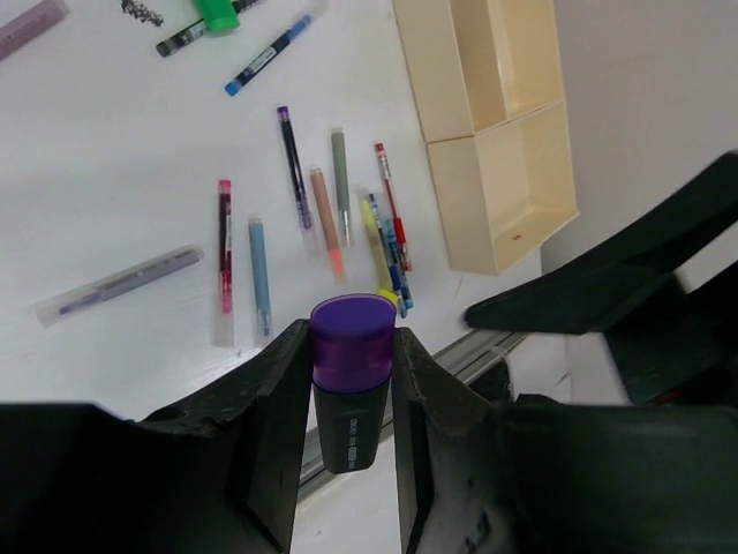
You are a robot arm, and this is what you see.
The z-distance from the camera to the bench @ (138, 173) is 0.33 meters.
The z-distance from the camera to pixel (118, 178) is 0.32 meters.
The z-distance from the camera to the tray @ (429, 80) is 0.50 meters.
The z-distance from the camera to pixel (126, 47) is 0.32 meters.
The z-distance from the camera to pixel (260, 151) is 0.40 meters.
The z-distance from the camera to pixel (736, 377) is 0.18 meters.
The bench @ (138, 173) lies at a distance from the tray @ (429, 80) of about 0.32 meters.
